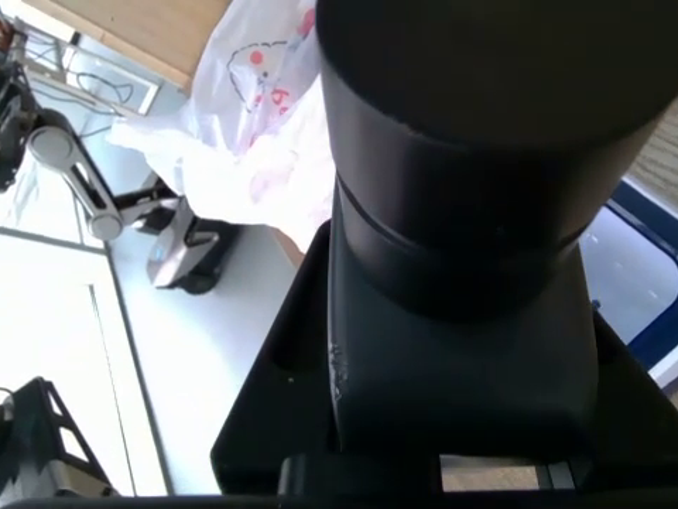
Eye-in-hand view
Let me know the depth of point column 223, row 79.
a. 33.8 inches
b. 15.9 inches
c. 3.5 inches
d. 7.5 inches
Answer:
b. 15.9 inches
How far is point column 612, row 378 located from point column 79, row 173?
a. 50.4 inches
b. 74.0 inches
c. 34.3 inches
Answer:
b. 74.0 inches
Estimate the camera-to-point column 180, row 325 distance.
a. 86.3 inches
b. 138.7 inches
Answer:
a. 86.3 inches
